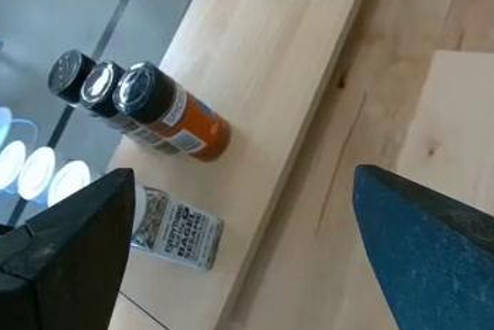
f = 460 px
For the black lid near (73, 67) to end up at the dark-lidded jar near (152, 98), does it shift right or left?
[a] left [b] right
[b]
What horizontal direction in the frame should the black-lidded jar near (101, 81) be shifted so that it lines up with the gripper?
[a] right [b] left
[a]
